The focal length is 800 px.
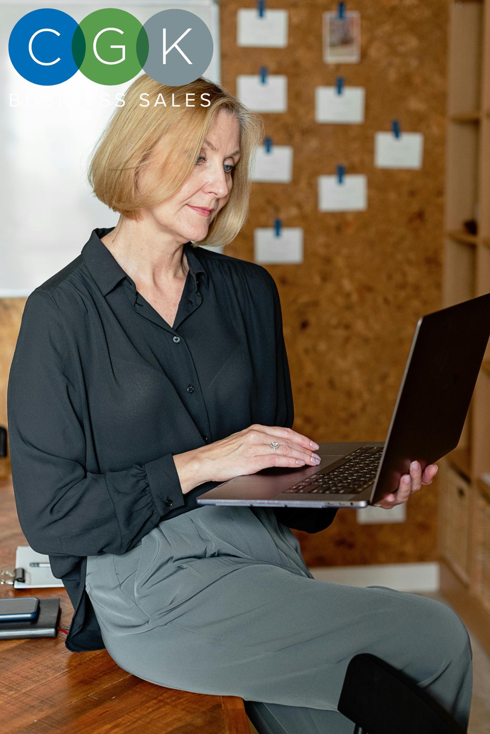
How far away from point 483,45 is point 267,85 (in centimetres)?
84

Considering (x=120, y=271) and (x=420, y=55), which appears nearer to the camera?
(x=120, y=271)

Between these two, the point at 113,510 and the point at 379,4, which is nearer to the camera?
the point at 113,510

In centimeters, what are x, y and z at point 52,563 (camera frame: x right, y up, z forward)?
(-36, -36, 148)

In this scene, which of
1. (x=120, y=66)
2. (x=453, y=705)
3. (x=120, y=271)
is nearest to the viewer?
(x=453, y=705)

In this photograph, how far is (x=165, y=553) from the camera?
141 cm

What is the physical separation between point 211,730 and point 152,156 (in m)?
1.04

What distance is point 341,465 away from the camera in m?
1.43

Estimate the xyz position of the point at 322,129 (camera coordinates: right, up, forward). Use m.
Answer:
(0.30, 0.91, 3.06)

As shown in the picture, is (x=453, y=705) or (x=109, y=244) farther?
(x=109, y=244)

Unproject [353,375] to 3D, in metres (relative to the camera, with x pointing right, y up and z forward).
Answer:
(0.44, -0.03, 3.27)

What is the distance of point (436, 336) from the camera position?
121 centimetres

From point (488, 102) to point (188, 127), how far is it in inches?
63.9

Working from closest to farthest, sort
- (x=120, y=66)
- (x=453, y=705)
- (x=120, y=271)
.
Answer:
(x=453, y=705), (x=120, y=271), (x=120, y=66)

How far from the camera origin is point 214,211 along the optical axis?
167 centimetres

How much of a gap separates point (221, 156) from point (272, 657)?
964mm

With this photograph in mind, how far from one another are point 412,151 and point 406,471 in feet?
6.87

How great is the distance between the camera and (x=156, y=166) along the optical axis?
61.7 inches

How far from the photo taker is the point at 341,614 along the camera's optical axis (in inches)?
50.7

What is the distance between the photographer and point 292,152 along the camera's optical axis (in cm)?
306

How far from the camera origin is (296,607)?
1.30 meters

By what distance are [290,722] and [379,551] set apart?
213 centimetres

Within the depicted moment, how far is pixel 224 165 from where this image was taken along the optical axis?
1.66 meters
